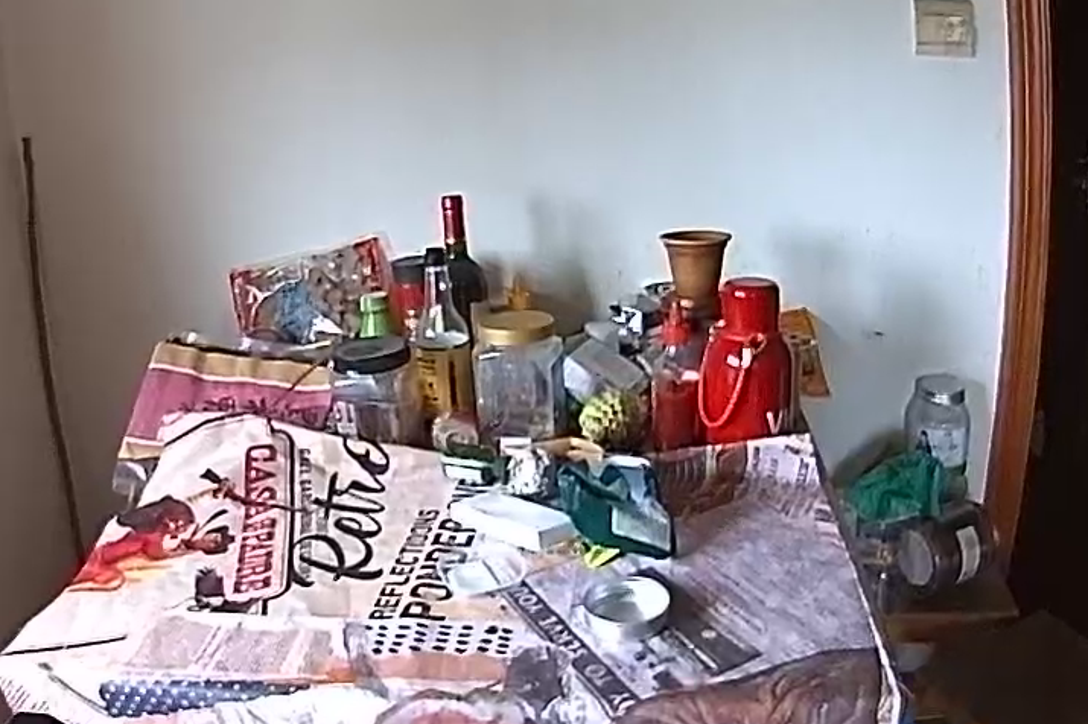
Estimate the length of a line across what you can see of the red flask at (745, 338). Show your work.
Physical span ≈ 17.4 cm
Opposite edges: (745, 277), (745, 440)
Span in pixels = 440 - 277 = 163 px
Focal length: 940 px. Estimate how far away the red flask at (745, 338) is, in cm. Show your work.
Depth = focal length × physical span / span in pixels = 940 × 17.4 / 163 = 100.3 cm
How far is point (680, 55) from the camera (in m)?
1.151
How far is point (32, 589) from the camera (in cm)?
142.5
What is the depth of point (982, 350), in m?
1.237
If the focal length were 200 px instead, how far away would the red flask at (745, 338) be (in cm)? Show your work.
Depth = focal length × physical span / span in pixels = 200 × 17.4 / 163 = 21.3 cm
